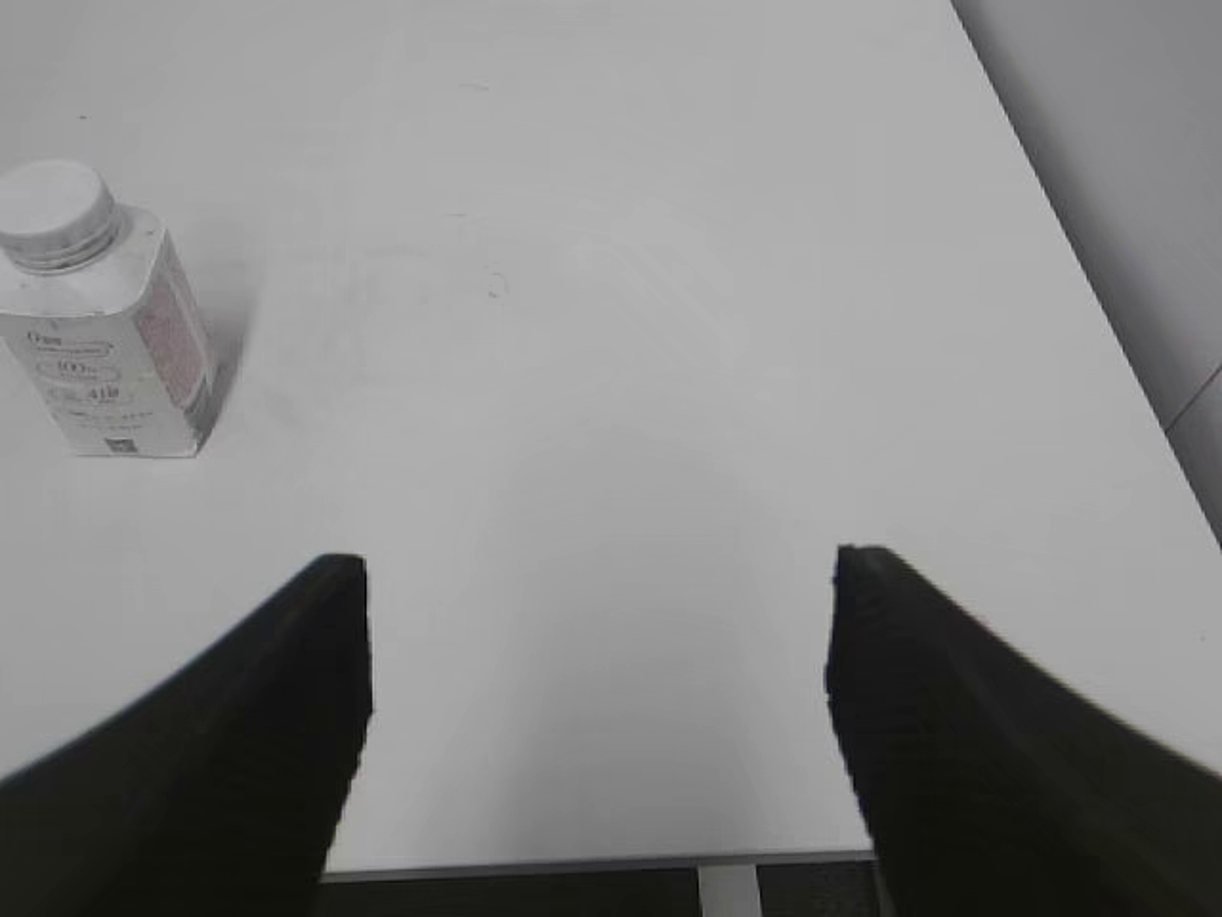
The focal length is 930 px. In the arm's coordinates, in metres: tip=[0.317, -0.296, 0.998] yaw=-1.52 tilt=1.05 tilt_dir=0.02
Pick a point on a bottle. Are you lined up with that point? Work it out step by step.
Bottle: at (113, 335)
Spot straight below the gripper: (556, 914)
Error right in the image ≈ -0.165 m
Error up in the image ≈ 0.178 m
Image right, in the arm's axes = (cos(yaw), sin(yaw)) = (cos(-1.52), sin(-1.52)) = (0.051, -0.999)
Image up, in the arm's axes = (-sin(yaw), cos(yaw)) = (0.999, 0.051)
Move = error right × image right + error up × image up = -0.165 × (0.051, -0.999) + 0.178 × (0.999, 0.051) = (0.169, 0.174) m
Target = tip + move = (0.317, -0.296) + (0.169, 0.174) = (0.486, -0.122) m
Distance to move = √(0.169² + 0.174²) = 0.243 m
Lined up (within 0.02 m)? 0.243 ≥ 0.02, so no
